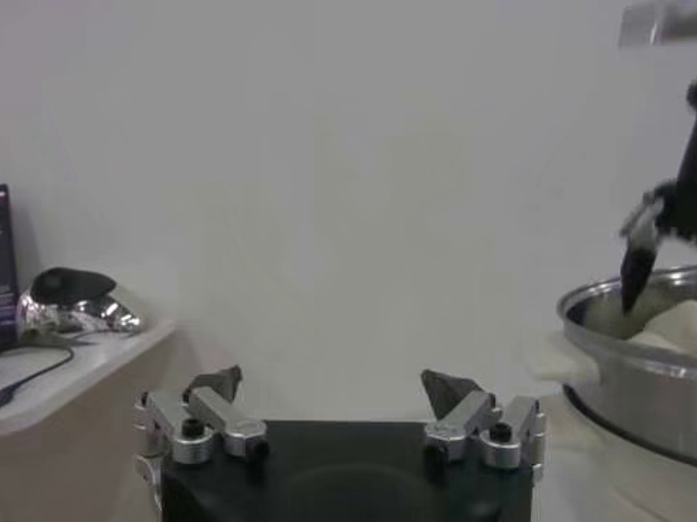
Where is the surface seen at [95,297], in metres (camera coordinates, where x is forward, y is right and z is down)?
(0.646, -0.364, 0.052)

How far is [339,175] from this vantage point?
2.170ft

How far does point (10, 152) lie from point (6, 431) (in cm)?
50.2

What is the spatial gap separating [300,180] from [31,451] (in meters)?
0.658

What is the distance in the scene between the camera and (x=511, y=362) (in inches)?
26.60

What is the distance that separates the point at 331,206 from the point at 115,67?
0.382 meters

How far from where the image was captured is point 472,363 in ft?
2.231

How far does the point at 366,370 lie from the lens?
0.692 metres

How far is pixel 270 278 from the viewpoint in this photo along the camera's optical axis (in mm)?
686

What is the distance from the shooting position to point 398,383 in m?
0.691

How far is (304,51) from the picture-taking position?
2.117ft

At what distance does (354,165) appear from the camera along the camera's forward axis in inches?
25.92

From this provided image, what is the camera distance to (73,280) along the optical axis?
0.646m

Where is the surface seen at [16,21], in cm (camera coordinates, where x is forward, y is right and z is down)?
(67.0, -50.4, -36.3)

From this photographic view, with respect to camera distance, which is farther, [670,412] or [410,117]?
[410,117]

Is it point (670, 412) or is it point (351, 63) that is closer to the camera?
point (670, 412)

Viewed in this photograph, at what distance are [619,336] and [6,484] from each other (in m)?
0.974

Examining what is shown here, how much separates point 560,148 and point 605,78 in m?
0.101

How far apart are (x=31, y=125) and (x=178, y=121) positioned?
24.1 centimetres

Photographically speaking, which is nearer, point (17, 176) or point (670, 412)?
point (670, 412)

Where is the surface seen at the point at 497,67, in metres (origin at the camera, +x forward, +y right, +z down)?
(0.632, 0.196, -0.256)
